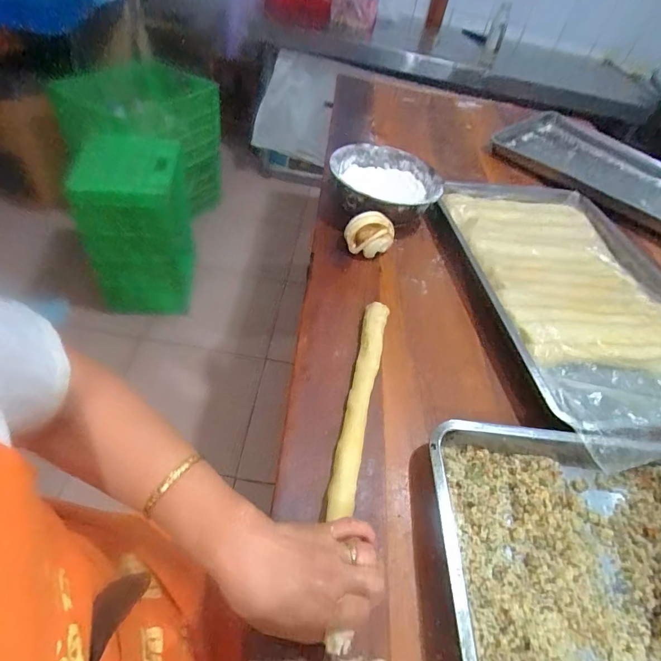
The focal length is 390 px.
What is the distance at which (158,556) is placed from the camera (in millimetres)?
375

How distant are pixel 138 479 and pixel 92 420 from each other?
0.198 feet

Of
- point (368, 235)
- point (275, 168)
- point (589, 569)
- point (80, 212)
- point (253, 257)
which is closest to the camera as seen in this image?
point (589, 569)

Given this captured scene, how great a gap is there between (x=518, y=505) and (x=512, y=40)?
98.86 inches

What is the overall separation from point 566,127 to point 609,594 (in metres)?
1.386

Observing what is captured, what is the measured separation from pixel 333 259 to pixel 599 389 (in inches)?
17.78

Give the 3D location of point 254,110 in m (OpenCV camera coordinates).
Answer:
(-0.383, -1.106, 1.972)

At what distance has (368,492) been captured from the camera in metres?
0.429

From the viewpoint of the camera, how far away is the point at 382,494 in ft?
1.414

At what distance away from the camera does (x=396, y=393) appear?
538 mm

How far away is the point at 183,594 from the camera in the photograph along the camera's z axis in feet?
1.223

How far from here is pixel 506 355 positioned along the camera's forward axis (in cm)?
60.5

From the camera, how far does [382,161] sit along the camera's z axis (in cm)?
87.4

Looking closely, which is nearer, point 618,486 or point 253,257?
point 618,486

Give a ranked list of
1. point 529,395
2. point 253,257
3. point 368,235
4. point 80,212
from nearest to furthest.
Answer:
point 529,395, point 368,235, point 80,212, point 253,257

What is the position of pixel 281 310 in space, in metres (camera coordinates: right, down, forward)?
(-0.201, -0.083, 1.599)

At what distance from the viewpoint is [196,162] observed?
1663mm

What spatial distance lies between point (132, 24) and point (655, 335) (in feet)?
5.858

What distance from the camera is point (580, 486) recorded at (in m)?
0.465

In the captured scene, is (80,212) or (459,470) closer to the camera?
(459,470)

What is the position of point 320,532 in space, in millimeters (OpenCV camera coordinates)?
(-9, 179, 348)

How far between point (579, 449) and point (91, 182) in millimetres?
1524

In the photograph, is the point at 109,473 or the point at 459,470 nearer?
the point at 109,473
